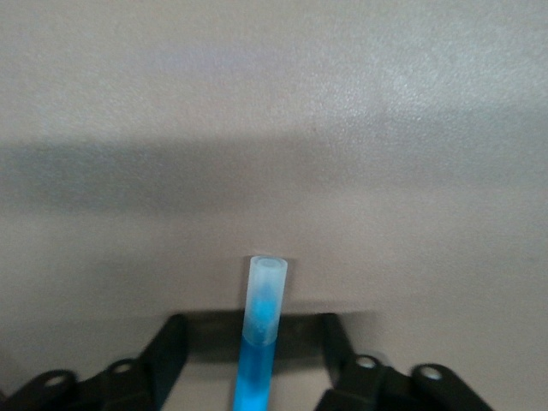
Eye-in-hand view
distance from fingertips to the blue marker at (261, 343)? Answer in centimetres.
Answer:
3 cm
